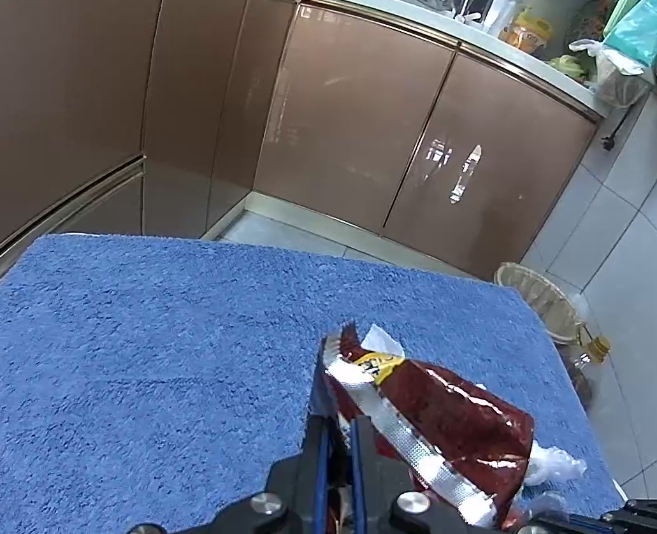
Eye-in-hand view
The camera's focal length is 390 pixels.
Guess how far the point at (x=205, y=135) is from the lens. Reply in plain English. The camera is separated from the point at (x=205, y=135) by 81.1 cm.
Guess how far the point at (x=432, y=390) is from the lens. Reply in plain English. The camera is separated from the point at (x=432, y=390) by 12.7 cm.
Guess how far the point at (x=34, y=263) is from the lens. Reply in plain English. The camera is separated from the point at (x=34, y=263) by 29.6 cm.
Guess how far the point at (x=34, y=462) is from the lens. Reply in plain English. The camera is separated from the point at (x=34, y=462) by 17.1 cm.
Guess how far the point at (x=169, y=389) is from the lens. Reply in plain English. The camera is separated from the point at (x=169, y=389) by 24.5 cm.
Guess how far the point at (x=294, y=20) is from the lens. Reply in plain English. The camera is separated from the point at (x=294, y=20) by 94.8 cm.
